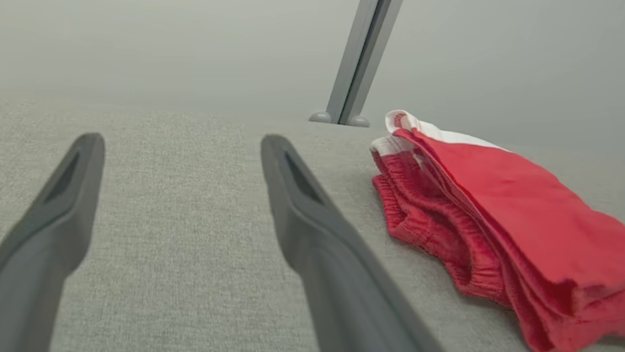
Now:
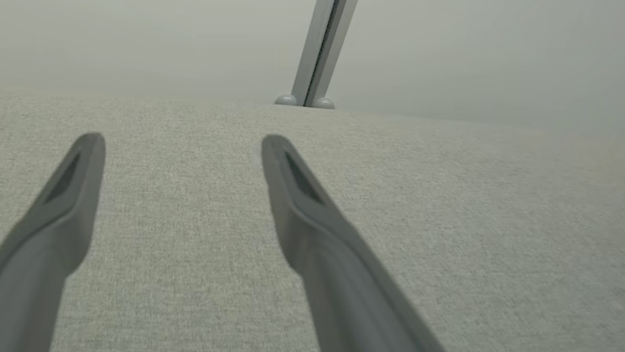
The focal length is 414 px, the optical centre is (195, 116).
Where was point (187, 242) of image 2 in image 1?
[241, 251]
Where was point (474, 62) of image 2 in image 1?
[514, 82]
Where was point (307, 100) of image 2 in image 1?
[342, 118]
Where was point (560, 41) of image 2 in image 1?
[603, 63]
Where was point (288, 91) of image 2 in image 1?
[323, 109]
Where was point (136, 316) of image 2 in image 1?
[198, 317]
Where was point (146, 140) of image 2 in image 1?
[195, 153]
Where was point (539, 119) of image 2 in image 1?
[581, 141]
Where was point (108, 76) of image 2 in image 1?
[147, 89]
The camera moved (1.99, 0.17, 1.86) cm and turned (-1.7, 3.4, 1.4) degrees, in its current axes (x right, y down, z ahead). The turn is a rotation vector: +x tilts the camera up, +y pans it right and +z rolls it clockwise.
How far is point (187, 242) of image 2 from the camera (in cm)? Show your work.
In image 1: (241, 251)
Lens distortion: small
Without the rotation = (241, 251) rotated by (1.7, -3.4, -1.4) degrees = (219, 236)
Disparity in x = 219 − 187 = 32 px
Pixels from centre = 219 − 195 = 24 px
Depth = (focal length × move right − pixels from centre × move ahead) / disparity = (414 × 1.99 − 24 × 1.86) / 32 = (823.86 − 44.64) / 32 = 779.22 / 32 = 24.4 cm
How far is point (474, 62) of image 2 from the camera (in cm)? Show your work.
In image 1: (514, 82)
Lens distortion: small
Without the rotation = (514, 82) rotated by (1.7, -3.4, -1.4) degrees = (476, 64)
Disparity in x = 476 − 474 = 2 px, too small to triangulate
Depth ≈ 72.6 cm
